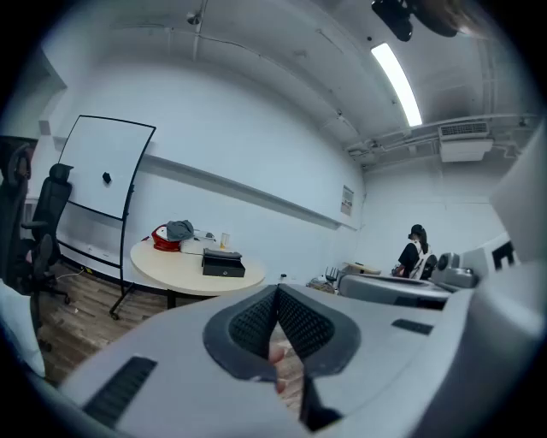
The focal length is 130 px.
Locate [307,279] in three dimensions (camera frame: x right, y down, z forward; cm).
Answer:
(57.8, 106.8, 212.4)

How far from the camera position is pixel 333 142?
2186mm

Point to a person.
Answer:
[416, 251]

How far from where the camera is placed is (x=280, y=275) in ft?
6.058

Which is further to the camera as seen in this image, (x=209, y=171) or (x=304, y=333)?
(x=209, y=171)

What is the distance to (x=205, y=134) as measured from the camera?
3.768 ft

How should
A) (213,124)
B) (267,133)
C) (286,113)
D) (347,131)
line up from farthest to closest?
(347,131), (286,113), (267,133), (213,124)

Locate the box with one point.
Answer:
(223,263)

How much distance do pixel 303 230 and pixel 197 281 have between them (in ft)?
5.701

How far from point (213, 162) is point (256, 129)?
28.04 inches

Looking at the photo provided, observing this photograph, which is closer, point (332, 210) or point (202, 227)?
point (202, 227)

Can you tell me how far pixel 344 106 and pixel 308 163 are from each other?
1.157 meters

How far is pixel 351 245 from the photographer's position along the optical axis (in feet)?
8.953

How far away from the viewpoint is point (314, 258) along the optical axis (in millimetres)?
2181

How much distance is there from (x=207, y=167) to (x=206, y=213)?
50.0 centimetres

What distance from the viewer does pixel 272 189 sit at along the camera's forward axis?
5.133ft

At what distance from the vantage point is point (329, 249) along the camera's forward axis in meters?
2.386

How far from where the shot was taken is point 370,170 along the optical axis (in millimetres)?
2677

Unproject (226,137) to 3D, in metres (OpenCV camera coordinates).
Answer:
(-0.546, -0.922, 1.260)
